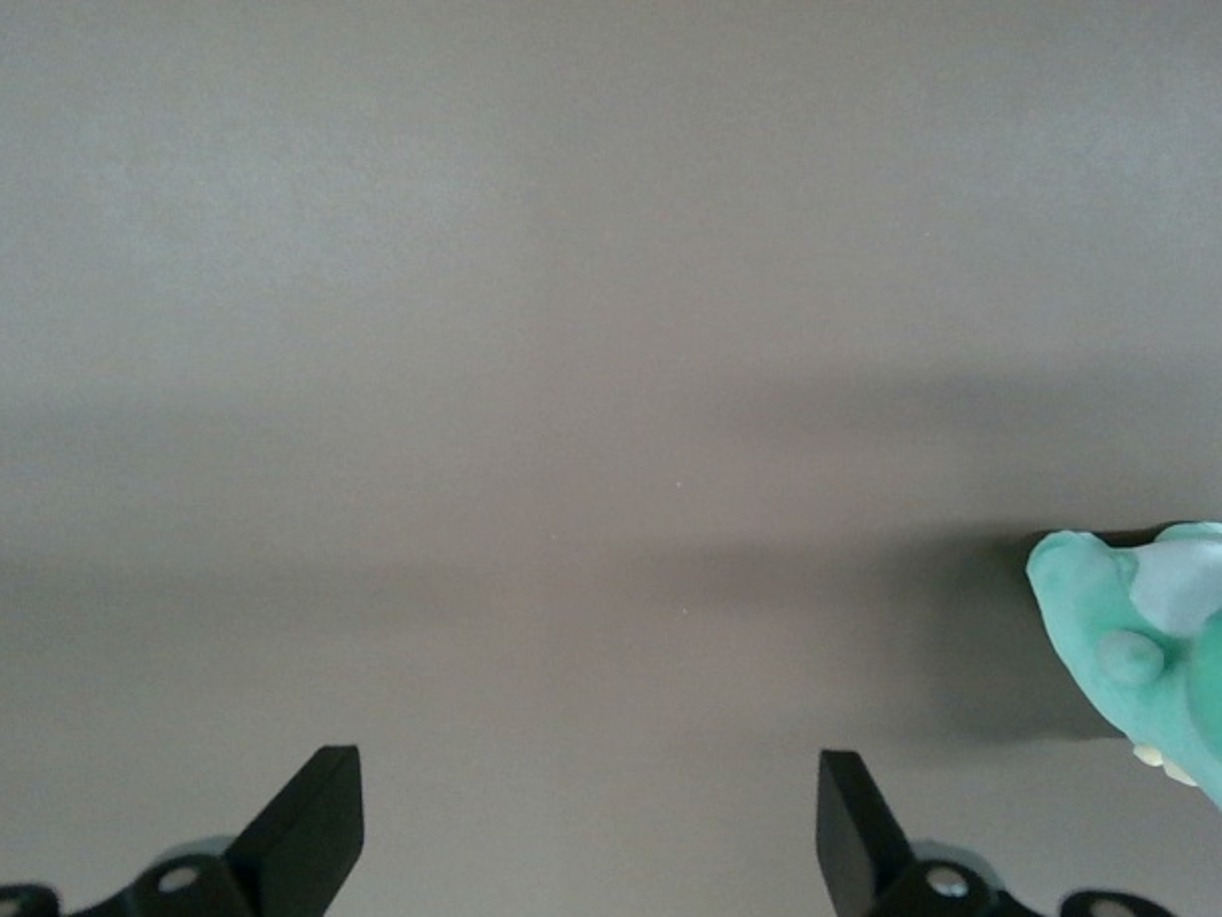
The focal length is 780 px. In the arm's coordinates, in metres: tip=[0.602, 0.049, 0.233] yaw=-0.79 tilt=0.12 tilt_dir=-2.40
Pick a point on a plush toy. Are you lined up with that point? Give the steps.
Plush toy: pixel (1168, 624)
Going straight down, the gripper lands at: (624, 494)
Error right in the picture ≈ 0.221 m
Error up in the picture ≈ -0.032 m
Picture right, in the arm's axes = (cos(yaw), sin(yaw)) = (cos(-0.79), sin(-0.79)) = (0.704, -0.710)
Picture up, in the arm's axes = (-sin(yaw), cos(yaw)) = (0.710, 0.704)
Move = error right × picture right + error up × picture up = 0.221 × (0.704, -0.710) + (-0.032) × (0.710, 0.704) = (0.133, -0.179) m
Target = tip + move = (0.602, 0.049) + (0.133, -0.179) = (0.735, -0.130) m
Length of the move = √(0.133² + (-0.179)²) = 0.223 m
Lined up (within 0.02 m)? 0.223 ≥ 0.02, so no
